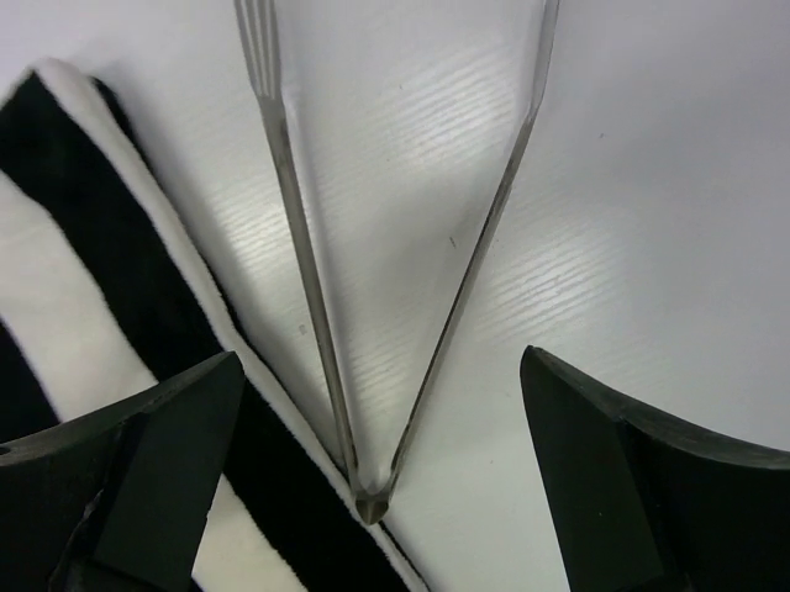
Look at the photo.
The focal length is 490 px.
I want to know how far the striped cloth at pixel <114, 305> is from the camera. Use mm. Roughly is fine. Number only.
245
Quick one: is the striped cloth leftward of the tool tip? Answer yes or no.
yes
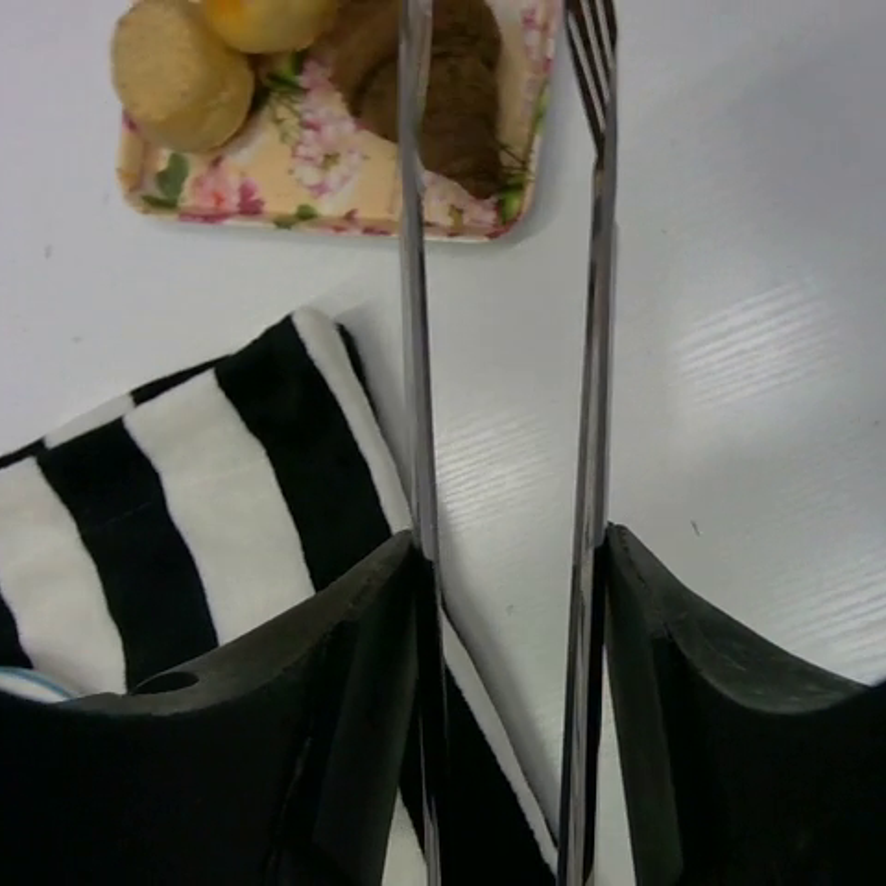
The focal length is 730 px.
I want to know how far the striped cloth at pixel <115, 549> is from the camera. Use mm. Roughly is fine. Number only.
366
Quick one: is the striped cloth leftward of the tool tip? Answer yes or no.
yes
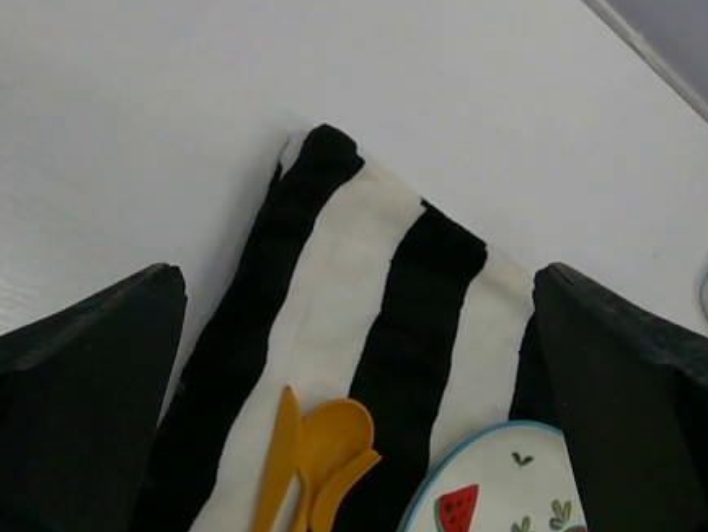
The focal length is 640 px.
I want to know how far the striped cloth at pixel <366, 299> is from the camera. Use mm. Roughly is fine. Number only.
359
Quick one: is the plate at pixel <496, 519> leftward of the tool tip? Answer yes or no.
no
